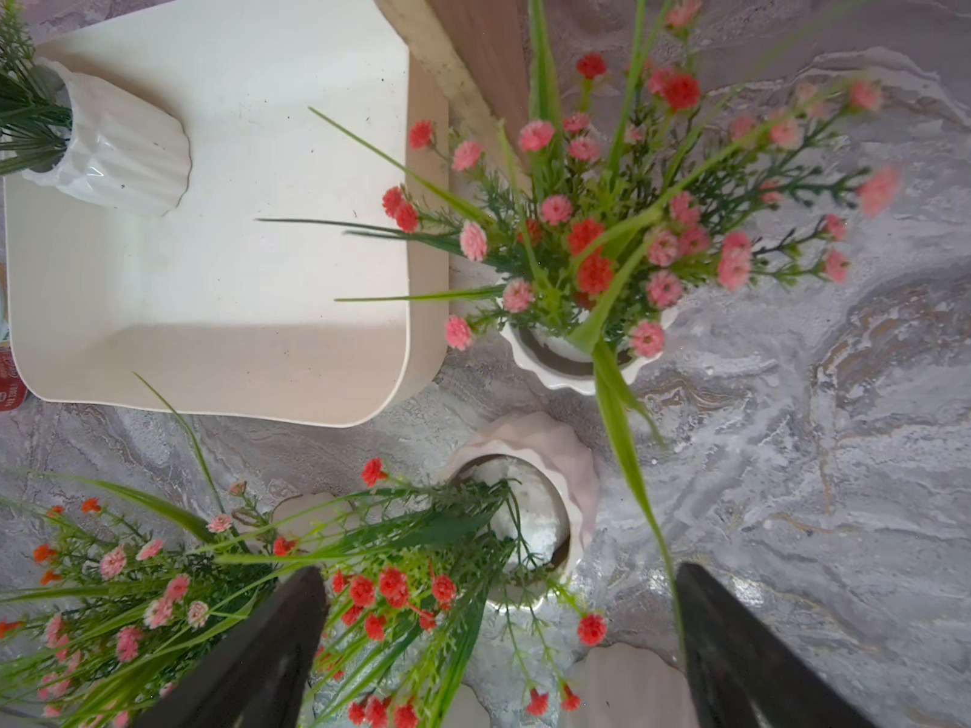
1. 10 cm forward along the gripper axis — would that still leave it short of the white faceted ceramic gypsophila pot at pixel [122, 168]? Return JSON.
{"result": true}
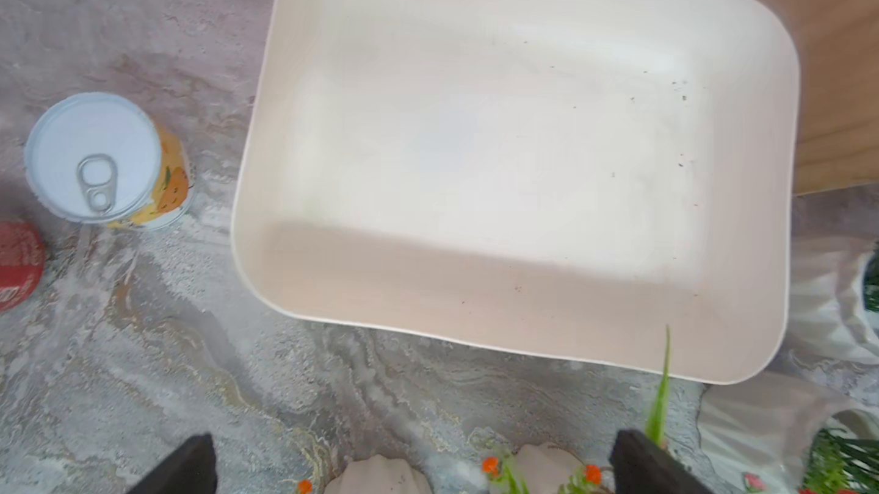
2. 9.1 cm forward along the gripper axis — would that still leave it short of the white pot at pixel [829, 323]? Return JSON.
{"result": true}
